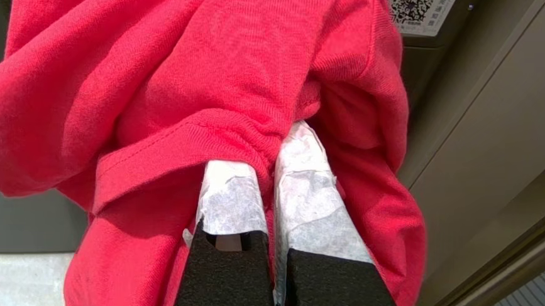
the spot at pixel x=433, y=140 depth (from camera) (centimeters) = 86.2
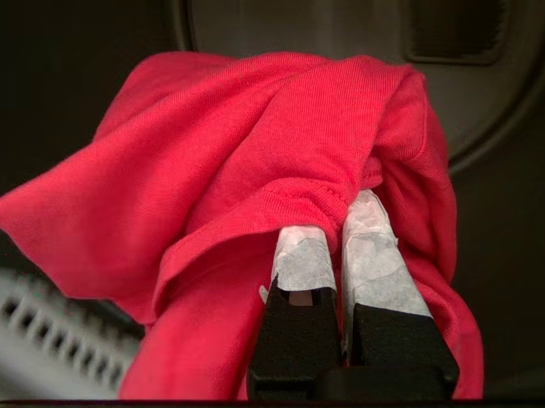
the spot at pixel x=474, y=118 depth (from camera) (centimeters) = 65.1
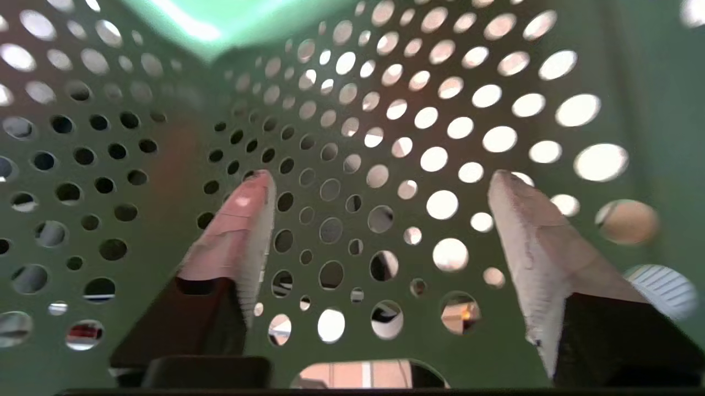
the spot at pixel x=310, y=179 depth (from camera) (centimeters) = 25.9
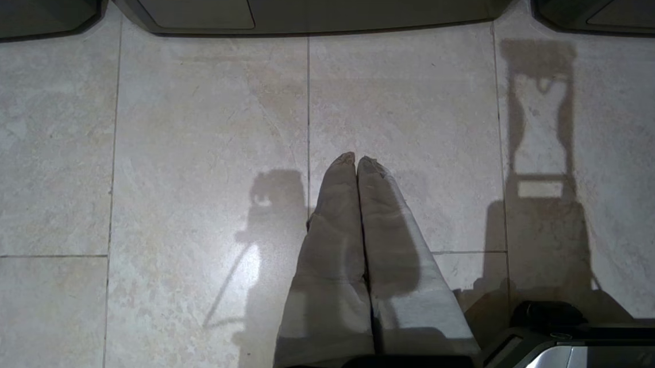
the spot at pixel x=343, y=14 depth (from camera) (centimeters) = 60.3
